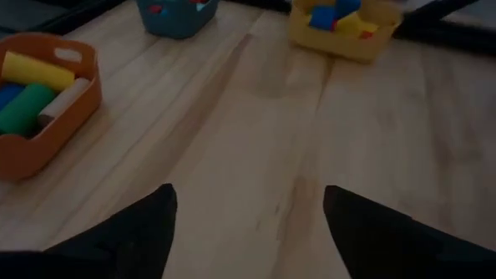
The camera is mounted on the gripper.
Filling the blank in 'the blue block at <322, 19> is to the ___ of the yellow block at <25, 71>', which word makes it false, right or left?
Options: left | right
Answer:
left
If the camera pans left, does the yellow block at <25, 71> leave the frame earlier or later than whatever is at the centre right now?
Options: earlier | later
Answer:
later
